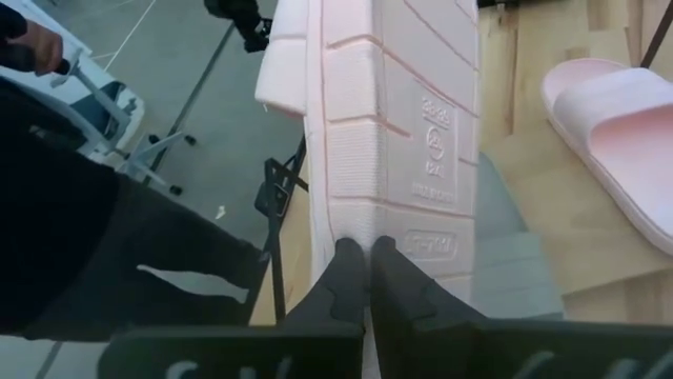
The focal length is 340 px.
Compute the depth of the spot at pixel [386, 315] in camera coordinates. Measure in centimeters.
Approx. 8 cm

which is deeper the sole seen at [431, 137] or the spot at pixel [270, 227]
The spot at pixel [270, 227]

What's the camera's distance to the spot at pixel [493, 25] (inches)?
Approx. 23 in

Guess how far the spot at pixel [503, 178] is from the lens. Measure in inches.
Approx. 16 in

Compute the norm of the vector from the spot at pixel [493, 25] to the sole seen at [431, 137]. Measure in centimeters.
Approx. 59 cm

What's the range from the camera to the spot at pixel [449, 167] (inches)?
Approx. 6 in

